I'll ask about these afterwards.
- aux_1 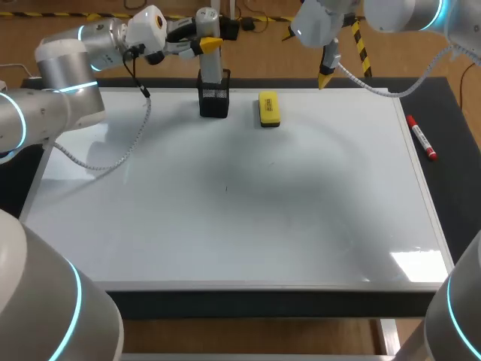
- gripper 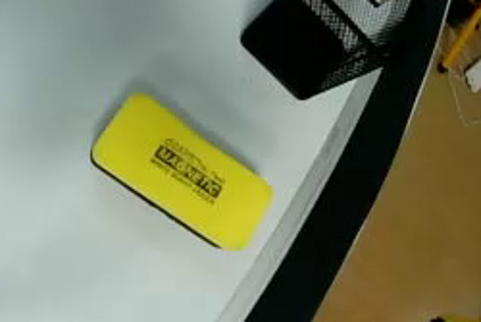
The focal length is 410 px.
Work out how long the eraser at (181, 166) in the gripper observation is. 11.3 cm
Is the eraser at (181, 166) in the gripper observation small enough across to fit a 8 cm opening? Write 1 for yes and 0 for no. 1
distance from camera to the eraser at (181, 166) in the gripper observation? 24.1 cm
